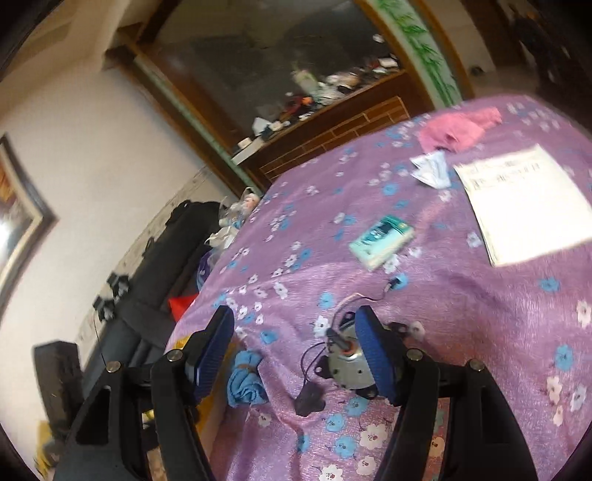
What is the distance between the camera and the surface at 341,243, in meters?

Roughly 0.342 meters.

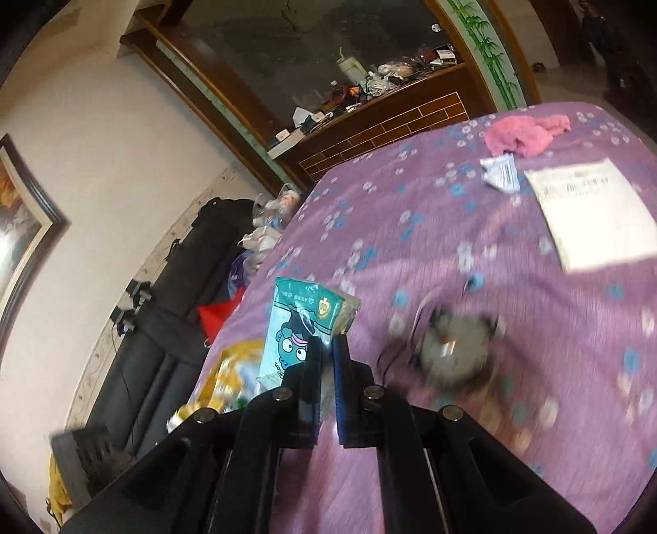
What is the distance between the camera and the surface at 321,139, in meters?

Roughly 1.228 meters.

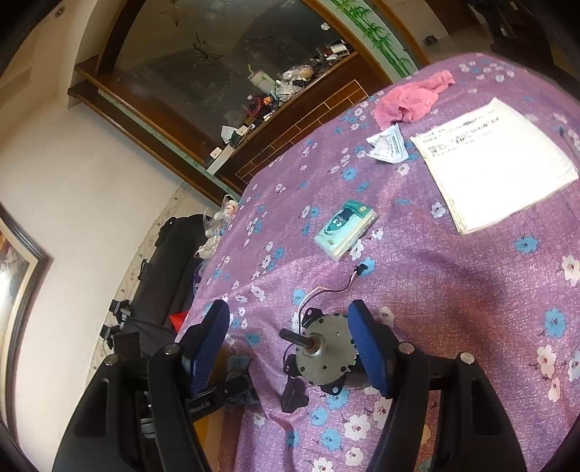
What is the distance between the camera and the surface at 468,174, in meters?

Roughly 0.177 meters.

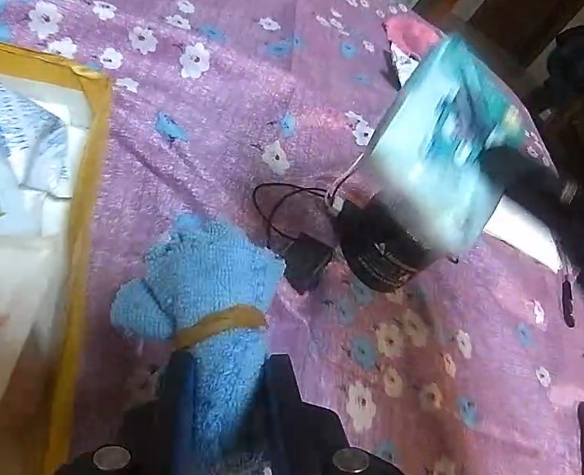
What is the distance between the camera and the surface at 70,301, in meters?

Roughly 0.153 meters.

